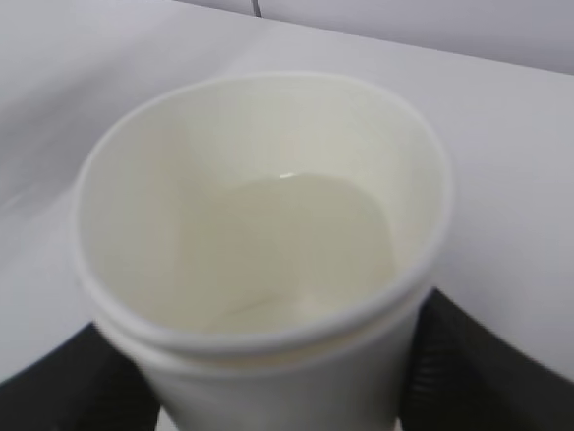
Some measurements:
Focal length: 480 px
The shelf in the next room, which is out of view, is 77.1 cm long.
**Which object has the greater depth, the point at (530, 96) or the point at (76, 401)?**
the point at (530, 96)

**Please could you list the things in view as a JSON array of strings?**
["cup", "dark gripper jaws", "pale flat surface"]

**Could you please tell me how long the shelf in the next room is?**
The shelf in the next room is 77.1 cm long.

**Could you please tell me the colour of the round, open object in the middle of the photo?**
White or off-white

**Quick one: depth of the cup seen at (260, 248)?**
13.3cm

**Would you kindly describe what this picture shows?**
A close view looks down into a pale cup between the dark jaws of a gripper, with a plain, light surface behind it.

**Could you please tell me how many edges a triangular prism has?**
A triangular prism has nine edges.

